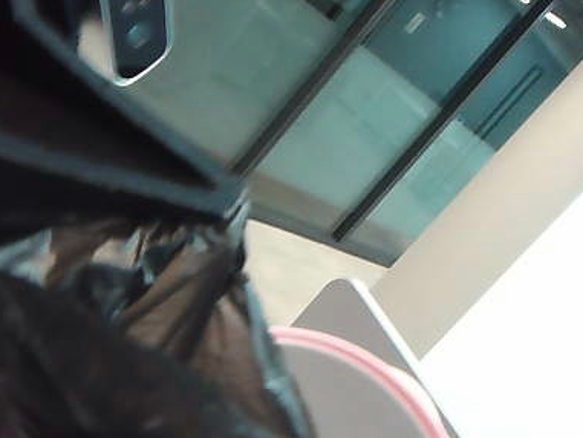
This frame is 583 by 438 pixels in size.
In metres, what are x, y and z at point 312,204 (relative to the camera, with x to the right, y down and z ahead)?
(0.131, -0.089, 4.250)

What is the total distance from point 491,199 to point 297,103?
166.3cm

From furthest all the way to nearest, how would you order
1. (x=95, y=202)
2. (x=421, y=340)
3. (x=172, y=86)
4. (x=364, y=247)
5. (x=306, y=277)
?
(x=364, y=247)
(x=306, y=277)
(x=172, y=86)
(x=421, y=340)
(x=95, y=202)

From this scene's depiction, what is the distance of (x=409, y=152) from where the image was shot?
4.352 m

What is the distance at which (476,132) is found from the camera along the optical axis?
14.672 feet

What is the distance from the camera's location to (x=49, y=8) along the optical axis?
0.725ft

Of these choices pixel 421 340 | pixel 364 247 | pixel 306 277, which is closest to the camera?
pixel 421 340

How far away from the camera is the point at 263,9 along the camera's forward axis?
134.03 inches

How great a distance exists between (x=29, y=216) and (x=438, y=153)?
4.414 m

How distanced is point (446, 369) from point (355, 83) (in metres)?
2.232

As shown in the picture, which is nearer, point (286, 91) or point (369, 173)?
point (286, 91)

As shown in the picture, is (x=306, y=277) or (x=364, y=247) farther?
(x=364, y=247)

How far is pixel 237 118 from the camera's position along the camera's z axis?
3.689 metres

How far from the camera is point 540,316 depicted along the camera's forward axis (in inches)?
76.16

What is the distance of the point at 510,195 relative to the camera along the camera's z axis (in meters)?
2.223

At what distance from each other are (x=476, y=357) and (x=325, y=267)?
2255mm

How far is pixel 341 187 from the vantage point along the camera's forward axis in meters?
4.283

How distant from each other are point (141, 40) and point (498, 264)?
1.874m

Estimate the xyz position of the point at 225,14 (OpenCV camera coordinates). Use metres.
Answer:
(-0.310, -0.968, 3.316)

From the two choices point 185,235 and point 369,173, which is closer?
point 185,235

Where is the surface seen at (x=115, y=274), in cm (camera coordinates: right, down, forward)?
(-3.6, 1.1, 14.8)

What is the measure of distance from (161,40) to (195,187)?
0.110 m

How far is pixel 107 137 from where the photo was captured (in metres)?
0.158
